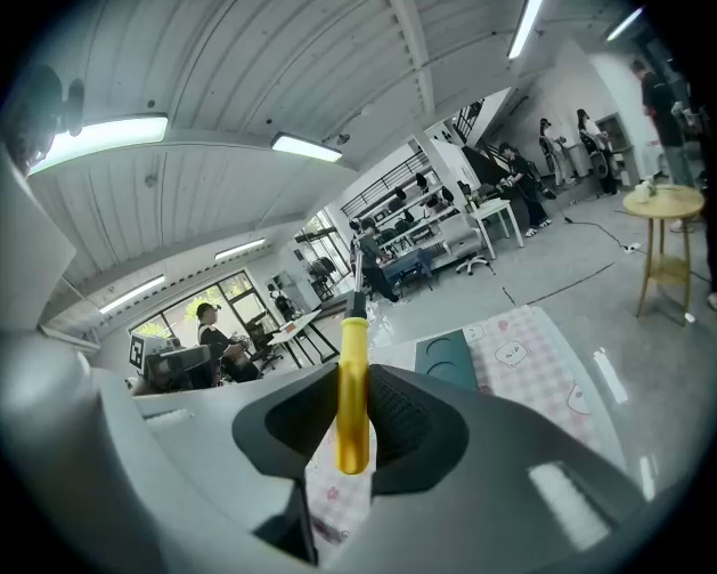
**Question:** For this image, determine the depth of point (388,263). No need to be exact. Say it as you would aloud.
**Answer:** three hundred thirty-one centimetres

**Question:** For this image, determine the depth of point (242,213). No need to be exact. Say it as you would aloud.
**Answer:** two hundred fifty-nine centimetres

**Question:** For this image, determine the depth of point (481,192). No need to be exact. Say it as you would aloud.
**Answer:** three hundred forty-seven centimetres

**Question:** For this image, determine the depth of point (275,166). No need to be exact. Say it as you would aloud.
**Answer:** two hundred one centimetres

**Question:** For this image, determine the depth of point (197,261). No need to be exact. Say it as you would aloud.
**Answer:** three hundred eleven centimetres

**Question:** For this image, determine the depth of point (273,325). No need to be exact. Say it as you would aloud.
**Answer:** five hundred four centimetres

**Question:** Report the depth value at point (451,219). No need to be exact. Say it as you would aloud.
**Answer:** two hundred fifty centimetres

